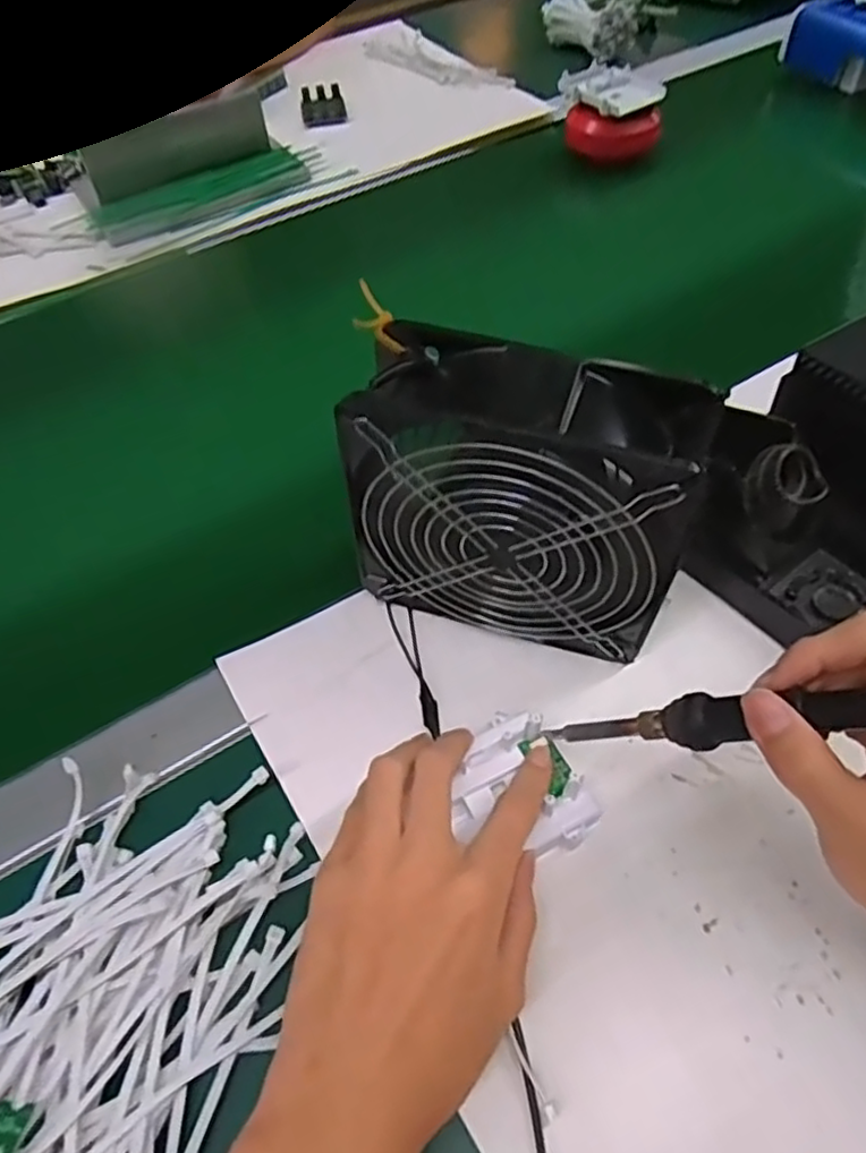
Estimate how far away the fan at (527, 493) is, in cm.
35.0
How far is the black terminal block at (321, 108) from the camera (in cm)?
80.2
